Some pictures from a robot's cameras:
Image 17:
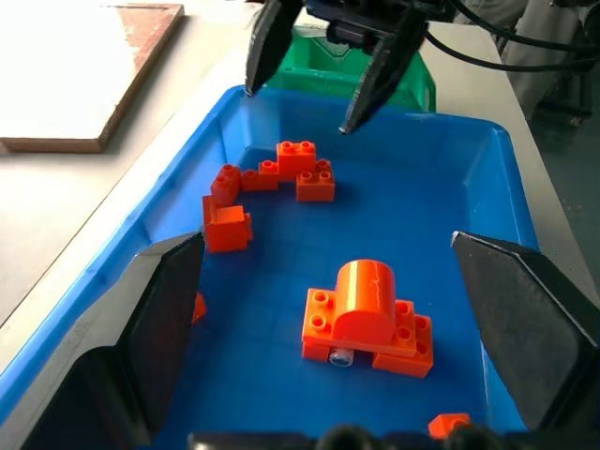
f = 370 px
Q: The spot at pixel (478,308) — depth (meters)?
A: Approximately 0.09 meters.
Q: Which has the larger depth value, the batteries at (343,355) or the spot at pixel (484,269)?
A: The batteries at (343,355).
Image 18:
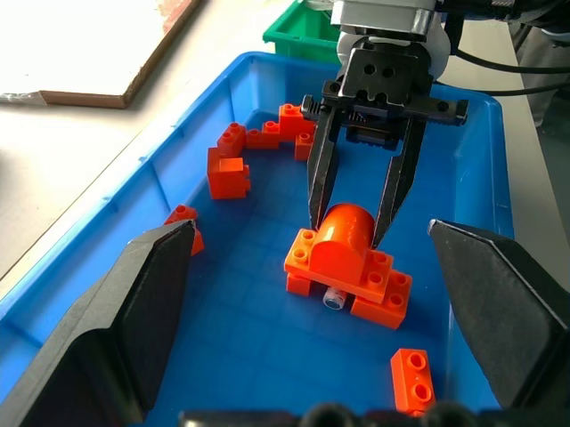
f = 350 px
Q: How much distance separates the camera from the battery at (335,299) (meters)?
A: Approximately 0.21 meters.
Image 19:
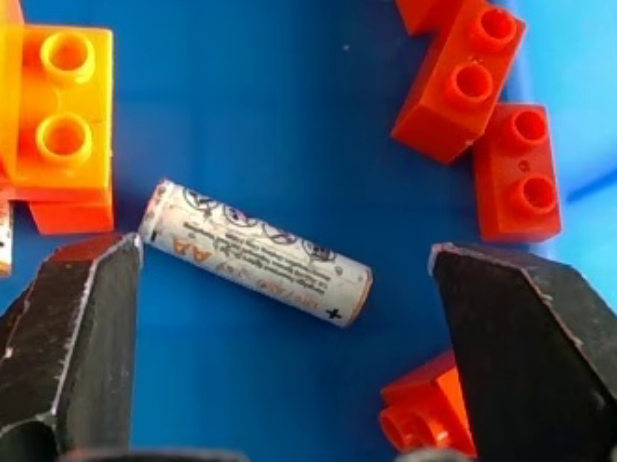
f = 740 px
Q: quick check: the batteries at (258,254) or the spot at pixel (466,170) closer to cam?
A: The batteries at (258,254).
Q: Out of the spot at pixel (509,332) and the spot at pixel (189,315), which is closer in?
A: The spot at pixel (509,332).
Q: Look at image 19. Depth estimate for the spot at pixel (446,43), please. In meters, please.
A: Approximately 0.16 meters.
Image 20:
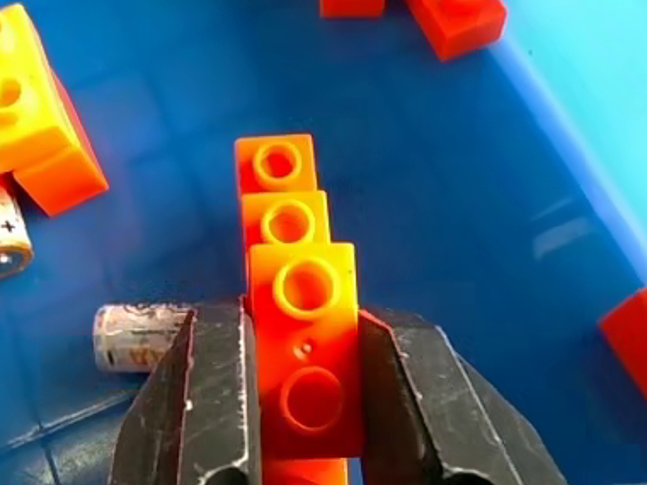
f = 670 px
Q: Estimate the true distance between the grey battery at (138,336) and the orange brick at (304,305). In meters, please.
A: Approximately 0.04 meters.
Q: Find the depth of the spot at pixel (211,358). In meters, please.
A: Approximately 0.08 meters.
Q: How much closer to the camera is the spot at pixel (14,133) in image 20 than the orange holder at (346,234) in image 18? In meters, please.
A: 0.06 meters.
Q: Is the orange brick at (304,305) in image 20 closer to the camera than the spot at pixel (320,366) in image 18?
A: Yep.
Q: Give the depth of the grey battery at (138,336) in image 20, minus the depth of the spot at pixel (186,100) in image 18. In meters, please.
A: -0.25 meters.
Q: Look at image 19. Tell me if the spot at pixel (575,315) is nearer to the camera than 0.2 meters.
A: Yep.
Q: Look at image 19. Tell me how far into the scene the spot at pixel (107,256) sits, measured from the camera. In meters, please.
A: Approximately 0.11 meters.
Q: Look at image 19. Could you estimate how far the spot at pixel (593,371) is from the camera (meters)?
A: Approximately 0.07 meters.
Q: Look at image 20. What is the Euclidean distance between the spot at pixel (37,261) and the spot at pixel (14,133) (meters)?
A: Approximately 0.03 meters.
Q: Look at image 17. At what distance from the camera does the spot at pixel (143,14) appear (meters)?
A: Approximately 0.53 meters.
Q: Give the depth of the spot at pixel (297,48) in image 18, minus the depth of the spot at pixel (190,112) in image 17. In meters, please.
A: -0.07 meters.
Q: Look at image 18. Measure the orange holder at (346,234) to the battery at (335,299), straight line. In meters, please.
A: Approximately 0.05 meters.
